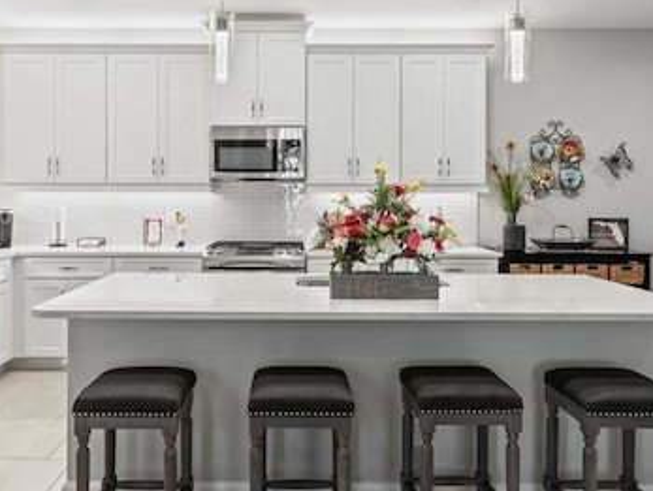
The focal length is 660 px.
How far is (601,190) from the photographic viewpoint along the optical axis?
5.64 m

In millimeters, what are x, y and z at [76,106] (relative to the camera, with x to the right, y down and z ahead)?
(-2007, -1121, 5154)

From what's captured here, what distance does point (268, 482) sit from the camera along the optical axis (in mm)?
2401

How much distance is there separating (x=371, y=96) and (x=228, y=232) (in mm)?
1660

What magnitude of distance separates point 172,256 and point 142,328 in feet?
7.55

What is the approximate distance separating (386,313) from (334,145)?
304 centimetres

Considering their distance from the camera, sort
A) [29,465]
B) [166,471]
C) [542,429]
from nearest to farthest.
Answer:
[166,471]
[542,429]
[29,465]

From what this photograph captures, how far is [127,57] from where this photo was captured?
512cm

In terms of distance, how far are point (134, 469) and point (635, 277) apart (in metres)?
3.98

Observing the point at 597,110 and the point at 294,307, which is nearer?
the point at 294,307

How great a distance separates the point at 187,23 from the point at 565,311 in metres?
4.09

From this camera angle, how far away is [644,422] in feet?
7.59

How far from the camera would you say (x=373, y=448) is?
2813 millimetres

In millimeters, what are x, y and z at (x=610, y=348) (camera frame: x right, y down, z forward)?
(1170, 419, 2775)

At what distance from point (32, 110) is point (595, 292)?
436 centimetres

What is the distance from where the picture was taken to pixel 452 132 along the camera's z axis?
5.25m

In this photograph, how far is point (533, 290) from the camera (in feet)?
9.65

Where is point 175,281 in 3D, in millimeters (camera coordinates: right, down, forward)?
(-712, 163, 3114)

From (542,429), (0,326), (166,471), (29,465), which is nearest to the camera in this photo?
(166,471)

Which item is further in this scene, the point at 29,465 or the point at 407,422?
the point at 29,465

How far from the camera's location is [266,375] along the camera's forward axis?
2.49m

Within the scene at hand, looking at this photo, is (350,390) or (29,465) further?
(29,465)

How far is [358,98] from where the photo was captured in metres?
5.19
